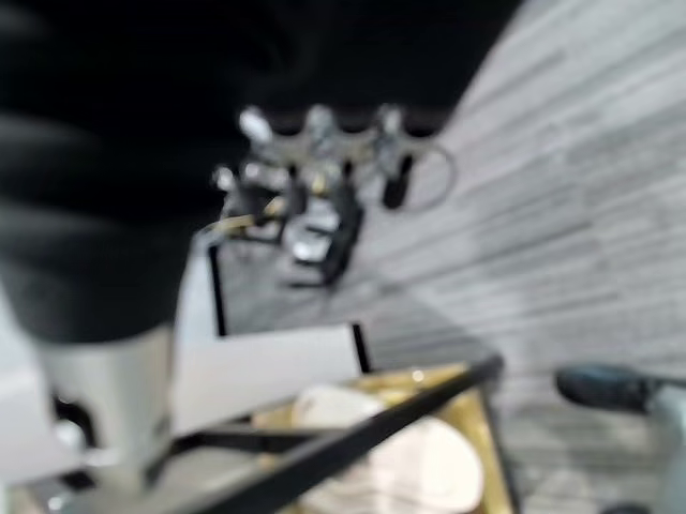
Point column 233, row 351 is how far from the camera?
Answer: 61.6 cm
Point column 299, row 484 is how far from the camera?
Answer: 24.6 cm
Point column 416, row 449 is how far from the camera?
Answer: 41.4 cm
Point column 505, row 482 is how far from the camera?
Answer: 64.9 cm
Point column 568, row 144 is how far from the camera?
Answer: 61.8 cm
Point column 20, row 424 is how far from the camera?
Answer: 38.9 cm
